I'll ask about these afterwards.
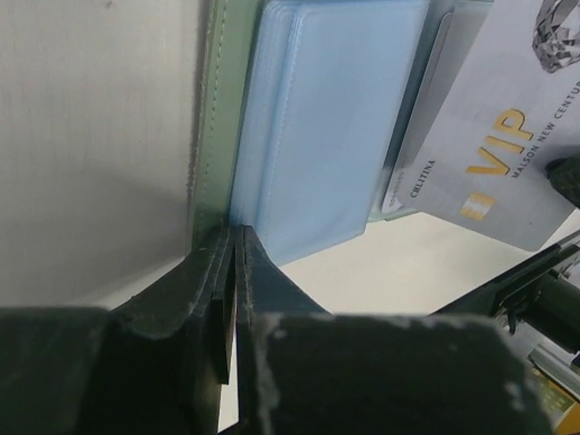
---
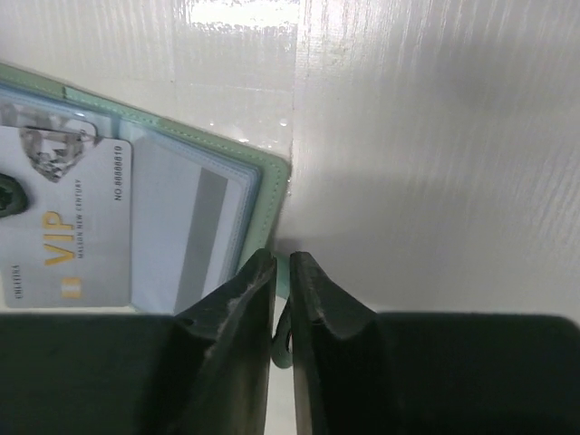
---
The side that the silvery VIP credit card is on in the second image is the left.
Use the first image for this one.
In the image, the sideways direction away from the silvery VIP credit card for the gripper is left.
